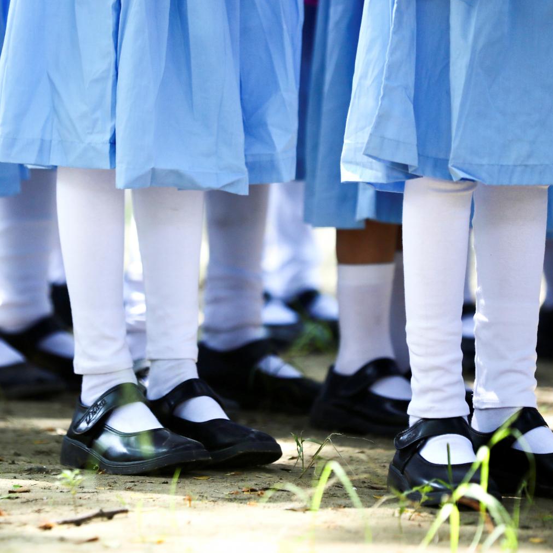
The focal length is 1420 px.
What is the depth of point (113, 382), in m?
1.823
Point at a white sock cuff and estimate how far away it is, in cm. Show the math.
Pixel: (365, 274)
Opposite edges: (337, 275), (394, 272)
Size in the image = sqrt((394 - 337)^2 + (275 - 272)^2) = 57 px
True size ≈ 8.6 cm
Distance from the camera = focal length * true size / size in the image = 1420 * 8.6 / 57 = 214.2 cm
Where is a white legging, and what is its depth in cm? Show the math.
Pixel: (494, 293)
Opposite edges: (465, 415), (475, 184)
Size in the image = sqrt((475 - 465)^2 + (415 - 184)^2) = 231 px
True size ≈ 27.9 cm
Distance from the camera = focal length * true size / size in the image = 1420 * 27.9 / 231 = 171.5 cm
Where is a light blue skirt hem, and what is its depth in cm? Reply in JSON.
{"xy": [474, 171], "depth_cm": 162.7}
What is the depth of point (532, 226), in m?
1.717
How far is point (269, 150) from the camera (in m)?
1.852
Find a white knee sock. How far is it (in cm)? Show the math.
Pixel: (437, 303)
Opposite edges: (434, 180), (439, 462)
Size in the image = sqrt((439 - 434)^2 + (462 - 180)^2) = 282 px
True size ≈ 33.3 cm
Distance from the camera = focal length * true size / size in the image = 1420 * 33.3 / 282 = 167.7 cm
